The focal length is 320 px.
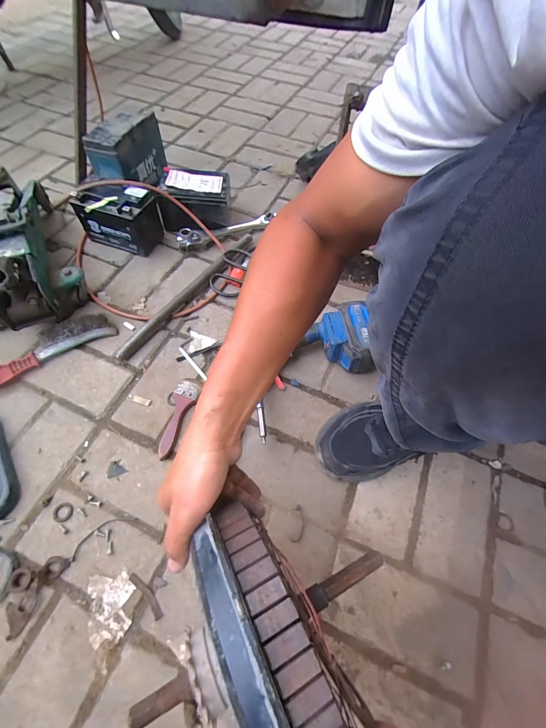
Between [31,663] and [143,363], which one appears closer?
[31,663]

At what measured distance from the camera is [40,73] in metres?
1.11

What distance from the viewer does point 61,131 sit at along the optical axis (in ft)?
3.08

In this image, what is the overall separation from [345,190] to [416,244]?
12.6 cm

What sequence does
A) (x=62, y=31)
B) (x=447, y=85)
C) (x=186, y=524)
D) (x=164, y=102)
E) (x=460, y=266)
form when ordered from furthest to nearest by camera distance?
(x=62, y=31) → (x=164, y=102) → (x=186, y=524) → (x=447, y=85) → (x=460, y=266)

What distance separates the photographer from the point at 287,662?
0.606ft

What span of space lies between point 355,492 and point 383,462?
68 millimetres

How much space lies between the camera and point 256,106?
1.03 metres

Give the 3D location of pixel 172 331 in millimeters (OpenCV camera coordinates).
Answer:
(-193, -63, 617)

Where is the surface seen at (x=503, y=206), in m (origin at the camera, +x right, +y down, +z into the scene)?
(0.081, -0.055, 0.113)

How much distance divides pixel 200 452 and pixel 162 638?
289mm

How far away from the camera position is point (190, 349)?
0.59 meters

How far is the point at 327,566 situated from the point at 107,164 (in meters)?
0.83

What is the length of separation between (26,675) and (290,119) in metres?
1.33

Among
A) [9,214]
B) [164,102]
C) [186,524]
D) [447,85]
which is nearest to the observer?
[447,85]

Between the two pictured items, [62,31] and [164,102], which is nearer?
[164,102]

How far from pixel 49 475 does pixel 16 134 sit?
3.368 feet

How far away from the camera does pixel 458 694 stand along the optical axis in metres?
0.37

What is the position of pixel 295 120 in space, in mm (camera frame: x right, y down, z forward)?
(71, -757, 1000)

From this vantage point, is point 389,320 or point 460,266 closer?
point 460,266

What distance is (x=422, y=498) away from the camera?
47.8 cm

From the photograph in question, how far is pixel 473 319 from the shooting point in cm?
12.6

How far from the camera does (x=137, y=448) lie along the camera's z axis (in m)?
0.50
